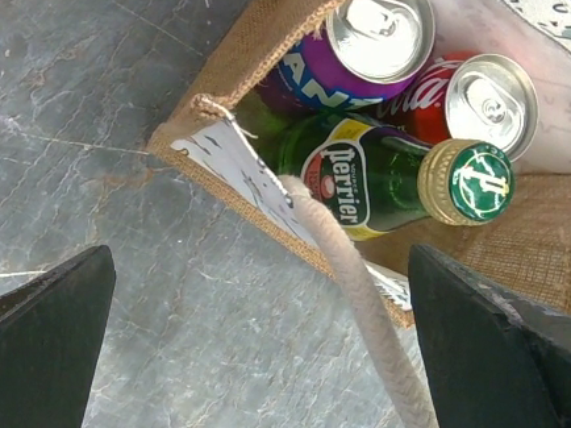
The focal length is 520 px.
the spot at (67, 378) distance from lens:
4.5 in
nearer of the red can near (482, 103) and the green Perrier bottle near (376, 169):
The green Perrier bottle
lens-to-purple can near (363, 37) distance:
8.8 in
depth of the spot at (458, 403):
4.5 in
